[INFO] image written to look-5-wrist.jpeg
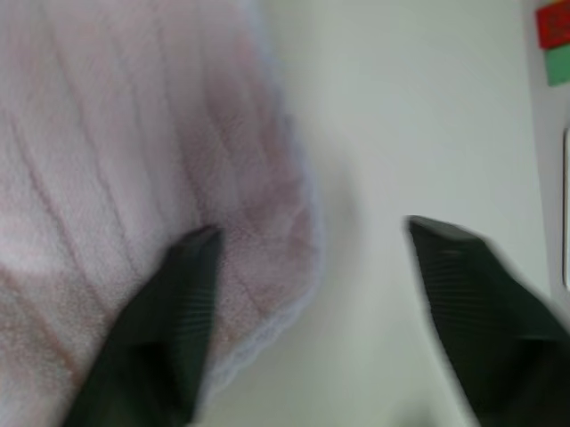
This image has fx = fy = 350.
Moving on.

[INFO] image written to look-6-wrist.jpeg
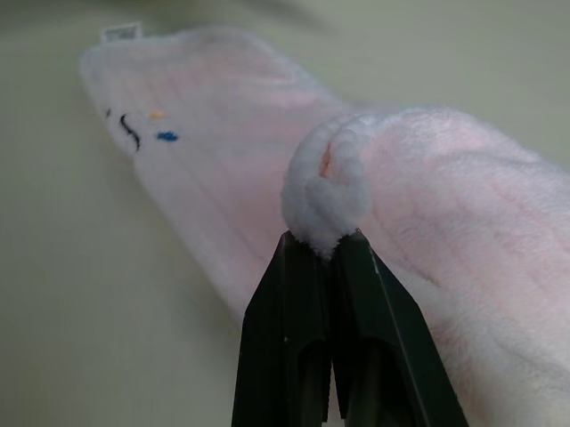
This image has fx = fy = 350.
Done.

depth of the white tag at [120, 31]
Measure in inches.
9.5

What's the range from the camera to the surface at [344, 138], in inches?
3.6

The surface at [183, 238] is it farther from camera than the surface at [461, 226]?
Yes

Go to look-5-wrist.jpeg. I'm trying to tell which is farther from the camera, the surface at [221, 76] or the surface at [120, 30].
surface at [221, 76]

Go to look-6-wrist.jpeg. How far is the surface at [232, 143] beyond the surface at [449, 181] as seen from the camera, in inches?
2.3

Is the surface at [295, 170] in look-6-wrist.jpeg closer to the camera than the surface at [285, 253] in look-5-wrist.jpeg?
Yes

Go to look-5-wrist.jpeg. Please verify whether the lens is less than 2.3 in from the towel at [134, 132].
No

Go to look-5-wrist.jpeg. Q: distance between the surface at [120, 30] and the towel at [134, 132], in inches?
1.0

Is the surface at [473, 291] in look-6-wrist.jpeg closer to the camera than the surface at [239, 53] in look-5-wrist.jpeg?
Yes

